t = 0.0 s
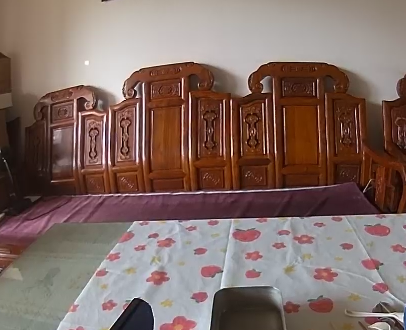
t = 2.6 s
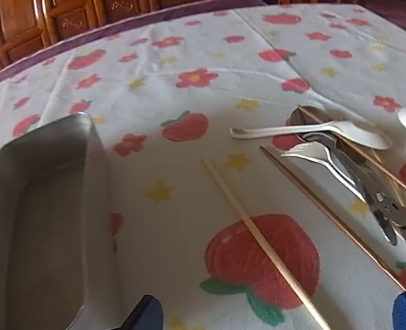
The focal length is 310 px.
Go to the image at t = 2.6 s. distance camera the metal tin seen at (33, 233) 0.25 metres
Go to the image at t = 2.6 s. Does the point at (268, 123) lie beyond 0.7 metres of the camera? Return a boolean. false
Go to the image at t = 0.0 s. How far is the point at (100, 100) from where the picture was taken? 1.81 metres
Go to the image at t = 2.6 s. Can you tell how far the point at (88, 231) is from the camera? 0.18 metres
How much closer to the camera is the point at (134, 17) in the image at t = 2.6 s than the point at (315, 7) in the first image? 0.32 metres
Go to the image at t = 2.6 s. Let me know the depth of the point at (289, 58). 0.42 metres
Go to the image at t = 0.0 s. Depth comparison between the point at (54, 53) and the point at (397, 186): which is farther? the point at (54, 53)
